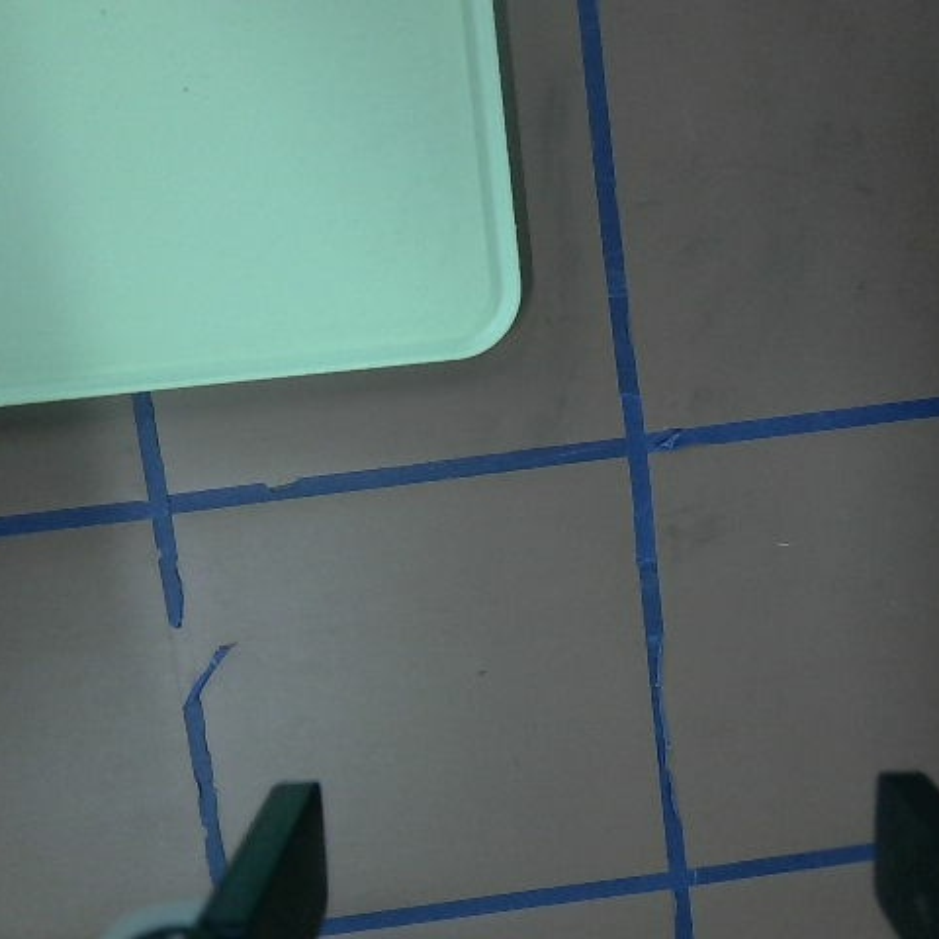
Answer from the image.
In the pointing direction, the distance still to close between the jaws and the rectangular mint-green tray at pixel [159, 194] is 293 millimeters.
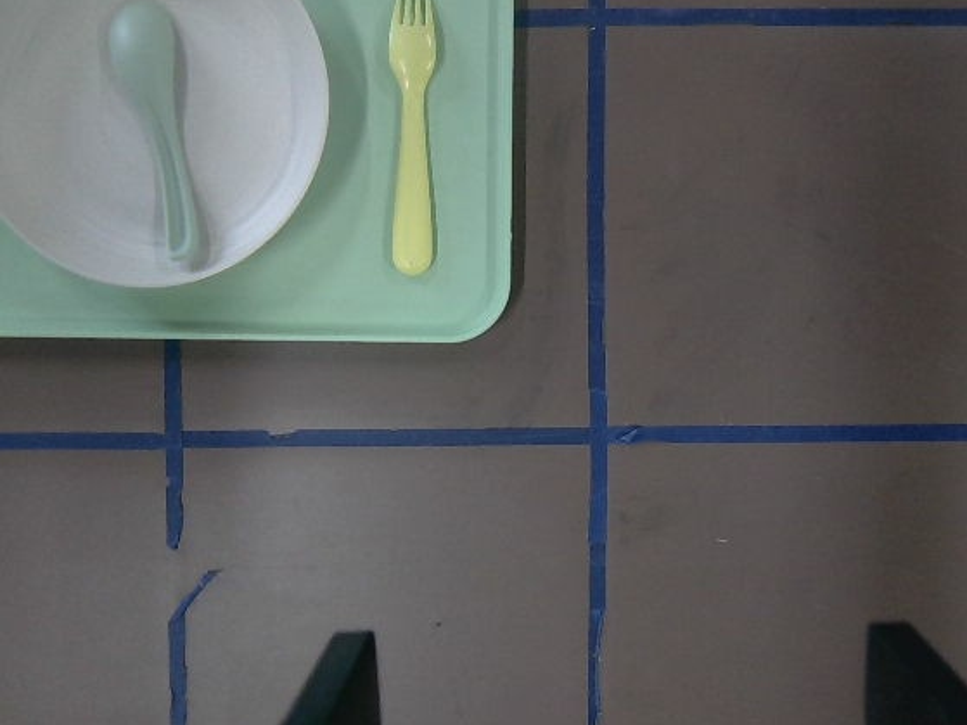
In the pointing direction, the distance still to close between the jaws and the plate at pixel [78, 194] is 300 millimeters.
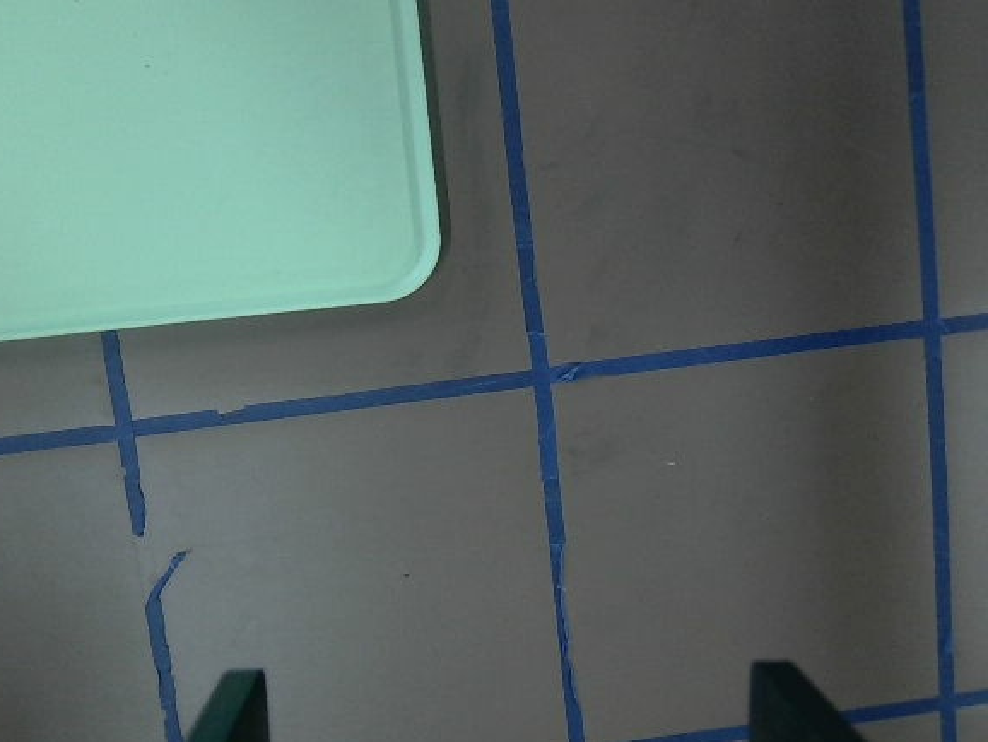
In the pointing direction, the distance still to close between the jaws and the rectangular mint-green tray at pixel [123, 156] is 293 millimeters.
